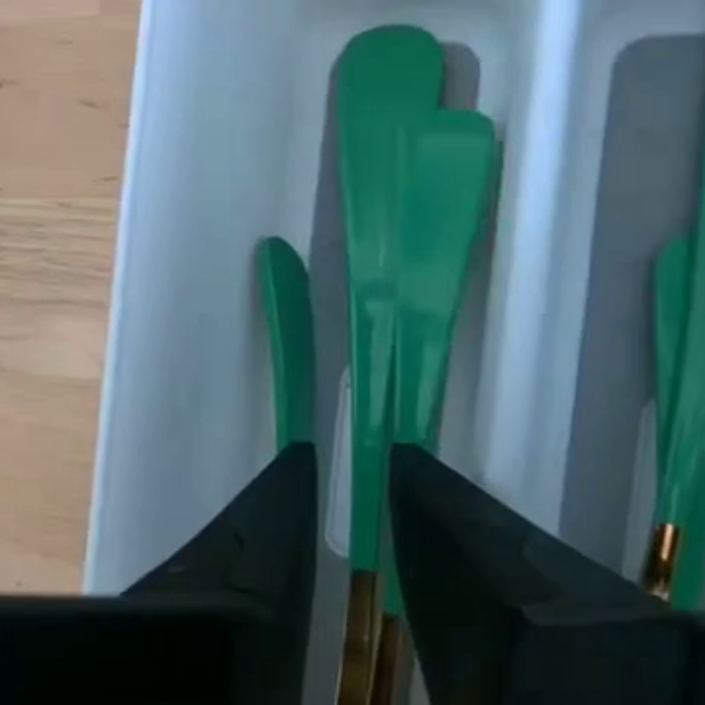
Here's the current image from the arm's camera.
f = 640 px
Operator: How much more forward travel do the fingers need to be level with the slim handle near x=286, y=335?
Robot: 0.021 meters or so.
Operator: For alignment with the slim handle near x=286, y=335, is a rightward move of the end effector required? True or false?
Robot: False
